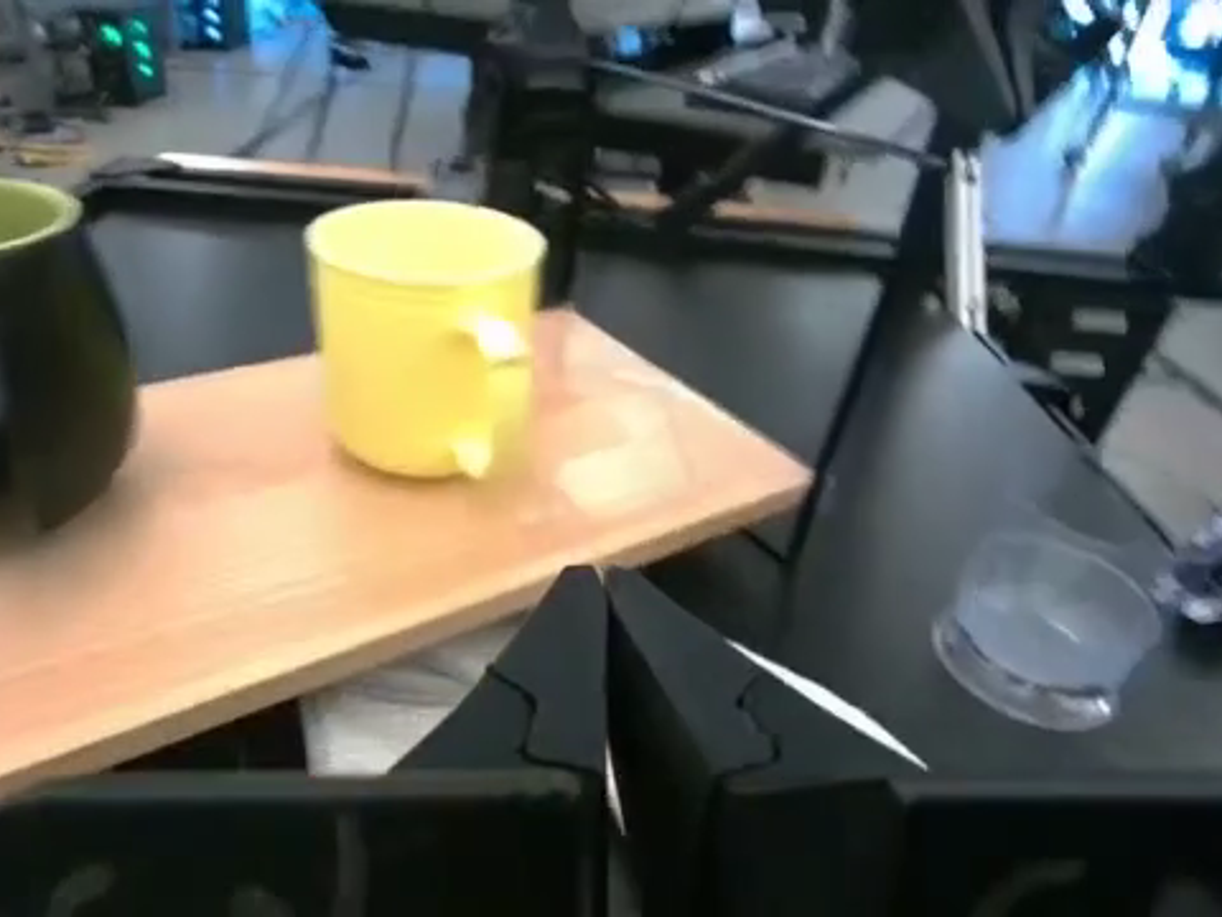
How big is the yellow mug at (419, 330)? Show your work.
True size ≈ 11.1 cm
Endpoints: (408, 474), (429, 202)
Size in the image = √((429 - 408)² + (474 - 202)²) = 273 px
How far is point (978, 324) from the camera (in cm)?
62.9
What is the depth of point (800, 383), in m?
0.53
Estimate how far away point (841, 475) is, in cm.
44.0
